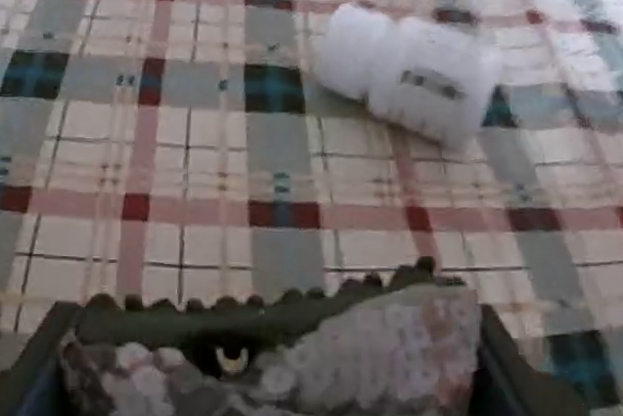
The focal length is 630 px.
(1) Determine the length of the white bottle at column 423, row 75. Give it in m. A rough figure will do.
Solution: 0.06 metres
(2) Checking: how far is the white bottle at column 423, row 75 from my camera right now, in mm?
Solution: 186 millimetres
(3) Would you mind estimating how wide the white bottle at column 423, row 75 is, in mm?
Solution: 35 millimetres
